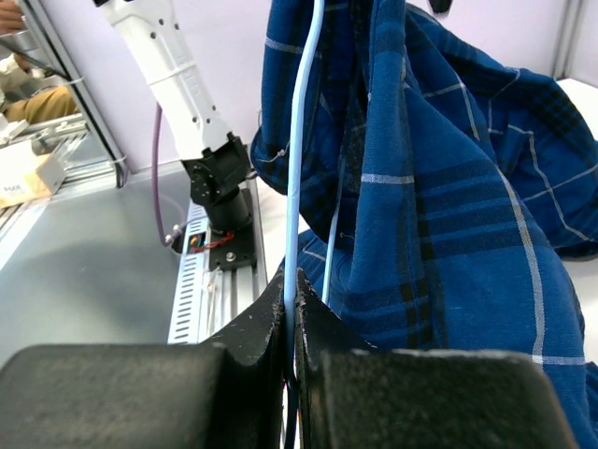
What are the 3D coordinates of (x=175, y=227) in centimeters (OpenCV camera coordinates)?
(-21.1, 0.0, 62.3)

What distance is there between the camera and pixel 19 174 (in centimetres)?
79.1

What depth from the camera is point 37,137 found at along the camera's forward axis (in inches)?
45.61

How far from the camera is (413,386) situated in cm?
3.2

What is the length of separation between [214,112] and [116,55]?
0.372m

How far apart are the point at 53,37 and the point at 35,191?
0.344m

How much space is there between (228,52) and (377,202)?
702 millimetres

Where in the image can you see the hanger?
[297, 141]

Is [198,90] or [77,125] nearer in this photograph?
[198,90]

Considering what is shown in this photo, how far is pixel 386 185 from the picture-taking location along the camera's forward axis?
13.2cm

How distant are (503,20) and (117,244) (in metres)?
0.884

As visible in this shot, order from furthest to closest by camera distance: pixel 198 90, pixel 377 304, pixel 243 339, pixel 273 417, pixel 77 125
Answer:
1. pixel 77 125
2. pixel 198 90
3. pixel 377 304
4. pixel 243 339
5. pixel 273 417

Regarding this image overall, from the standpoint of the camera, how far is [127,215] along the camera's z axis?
699 mm

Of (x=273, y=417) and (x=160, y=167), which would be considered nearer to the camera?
(x=273, y=417)

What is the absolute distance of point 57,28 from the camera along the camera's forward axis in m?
0.655

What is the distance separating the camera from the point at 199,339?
0.438 metres

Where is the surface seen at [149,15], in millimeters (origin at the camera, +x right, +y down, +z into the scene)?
(-164, -232, 396)

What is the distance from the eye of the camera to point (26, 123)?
1234mm
